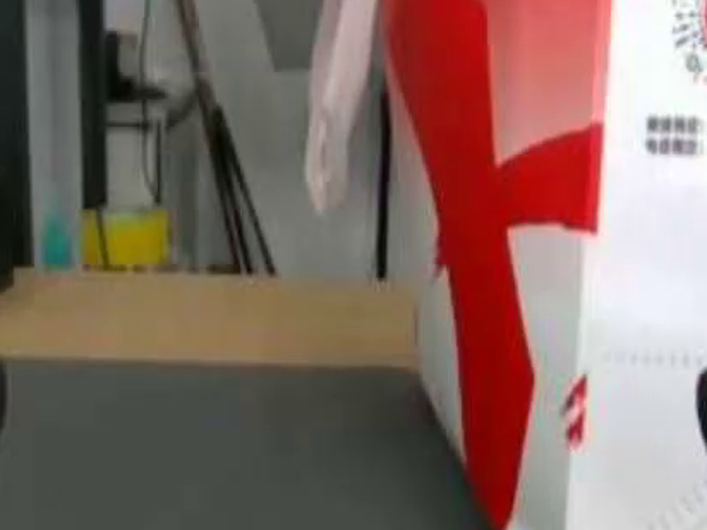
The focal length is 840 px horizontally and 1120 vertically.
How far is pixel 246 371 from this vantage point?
2.049 ft

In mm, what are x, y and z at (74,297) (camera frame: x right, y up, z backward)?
(-261, -23, -767)

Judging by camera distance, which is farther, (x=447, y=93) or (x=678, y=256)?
(x=447, y=93)

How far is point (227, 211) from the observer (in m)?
2.911

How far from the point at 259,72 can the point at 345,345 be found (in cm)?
240.4

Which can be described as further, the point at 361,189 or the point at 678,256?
the point at 361,189

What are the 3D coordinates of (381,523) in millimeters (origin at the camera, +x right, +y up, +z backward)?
(15, -104, -443)

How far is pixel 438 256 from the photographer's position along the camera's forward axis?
0.409 m

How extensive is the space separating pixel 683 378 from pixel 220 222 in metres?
2.835

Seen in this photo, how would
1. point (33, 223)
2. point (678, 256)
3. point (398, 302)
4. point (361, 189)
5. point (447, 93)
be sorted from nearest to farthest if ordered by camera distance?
point (678, 256), point (447, 93), point (398, 302), point (33, 223), point (361, 189)

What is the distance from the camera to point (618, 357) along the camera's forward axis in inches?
13.41

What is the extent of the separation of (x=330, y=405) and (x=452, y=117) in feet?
0.766

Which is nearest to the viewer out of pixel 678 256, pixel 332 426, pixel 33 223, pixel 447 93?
pixel 678 256

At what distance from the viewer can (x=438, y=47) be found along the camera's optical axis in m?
0.391

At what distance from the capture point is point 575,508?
1.137 ft

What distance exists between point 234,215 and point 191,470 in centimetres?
246.3

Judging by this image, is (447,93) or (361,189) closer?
(447,93)

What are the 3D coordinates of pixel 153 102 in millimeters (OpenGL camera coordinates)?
(-491, 297, -2058)

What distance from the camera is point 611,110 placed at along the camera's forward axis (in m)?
0.335

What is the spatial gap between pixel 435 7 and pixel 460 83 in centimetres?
3.1

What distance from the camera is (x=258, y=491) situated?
0.463 metres

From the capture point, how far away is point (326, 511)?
45.0 cm
